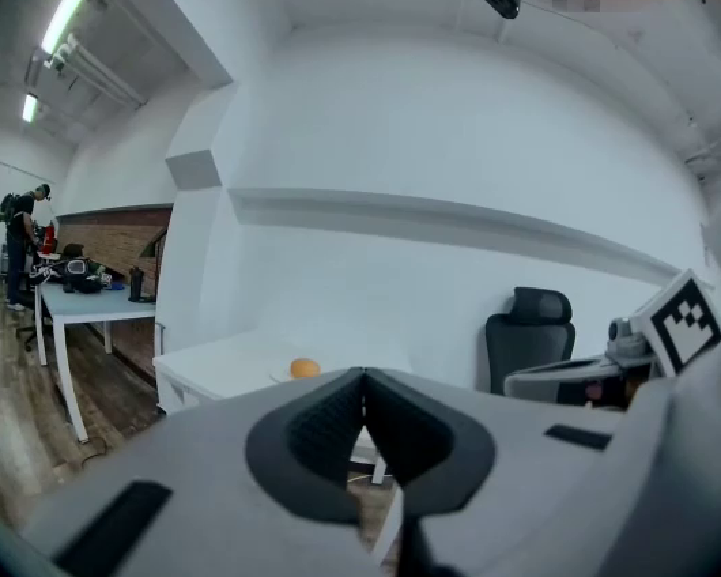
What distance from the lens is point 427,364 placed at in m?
0.954

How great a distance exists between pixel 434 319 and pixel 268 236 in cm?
94.5

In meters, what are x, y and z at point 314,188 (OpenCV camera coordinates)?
(-0.206, -0.443, 0.838)

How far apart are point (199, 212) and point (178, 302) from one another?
486mm

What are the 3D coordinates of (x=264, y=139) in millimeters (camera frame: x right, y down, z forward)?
(-518, -778, 868)

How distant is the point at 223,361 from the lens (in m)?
0.605

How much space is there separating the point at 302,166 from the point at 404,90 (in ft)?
2.284

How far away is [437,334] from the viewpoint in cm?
94.5

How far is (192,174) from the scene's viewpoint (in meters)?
0.830

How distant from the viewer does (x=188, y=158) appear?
75.4cm

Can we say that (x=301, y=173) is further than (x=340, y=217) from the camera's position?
No

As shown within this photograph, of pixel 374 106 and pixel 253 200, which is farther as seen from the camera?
pixel 253 200

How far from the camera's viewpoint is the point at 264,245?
102.1 cm

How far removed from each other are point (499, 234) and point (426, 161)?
524 mm

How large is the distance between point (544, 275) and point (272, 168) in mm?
1517

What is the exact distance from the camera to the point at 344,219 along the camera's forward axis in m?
0.971

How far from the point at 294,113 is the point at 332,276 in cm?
91.5

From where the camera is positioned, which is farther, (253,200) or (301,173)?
(253,200)

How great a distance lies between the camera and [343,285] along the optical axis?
0.980 metres

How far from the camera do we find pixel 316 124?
0.837 metres

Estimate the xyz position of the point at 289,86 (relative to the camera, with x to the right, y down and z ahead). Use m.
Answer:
(-0.442, -1.194, 0.857)
